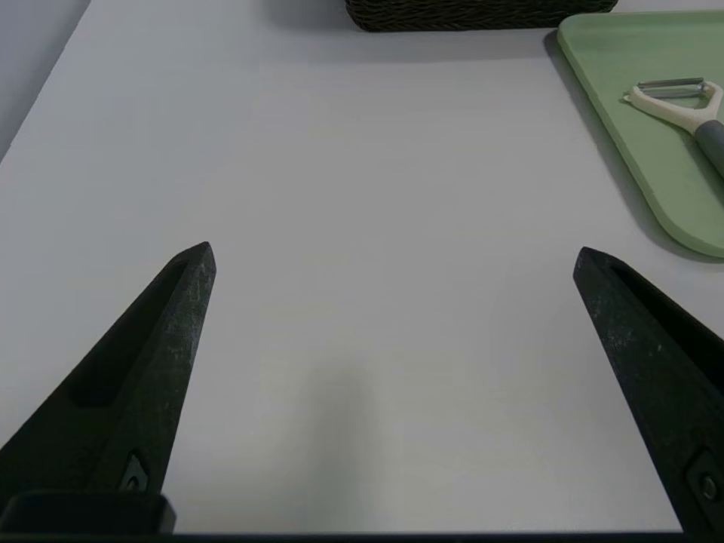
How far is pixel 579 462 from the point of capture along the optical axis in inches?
8.49

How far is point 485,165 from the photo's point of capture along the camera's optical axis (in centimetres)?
33.0

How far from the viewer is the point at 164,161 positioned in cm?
33.2

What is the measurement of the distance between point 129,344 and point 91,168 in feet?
0.96

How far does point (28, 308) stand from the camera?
0.857 ft

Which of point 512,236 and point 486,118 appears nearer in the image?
point 512,236

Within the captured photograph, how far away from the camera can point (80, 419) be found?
71 mm

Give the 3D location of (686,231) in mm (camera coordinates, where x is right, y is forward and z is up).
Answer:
(186, 279, 23)

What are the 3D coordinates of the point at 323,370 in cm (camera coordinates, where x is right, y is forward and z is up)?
(-1.9, 24.1, -4.9)

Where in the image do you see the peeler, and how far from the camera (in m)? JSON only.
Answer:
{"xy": [710, 139], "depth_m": 0.324}

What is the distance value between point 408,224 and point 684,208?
17.4cm

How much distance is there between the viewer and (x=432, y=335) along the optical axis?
25.3cm

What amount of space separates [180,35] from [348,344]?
34.1cm

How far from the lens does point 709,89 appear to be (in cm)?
37.0

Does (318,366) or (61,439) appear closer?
(61,439)

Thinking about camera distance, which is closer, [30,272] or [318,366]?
[318,366]

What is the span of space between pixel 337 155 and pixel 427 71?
0.410 feet

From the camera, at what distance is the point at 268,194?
0.31 meters
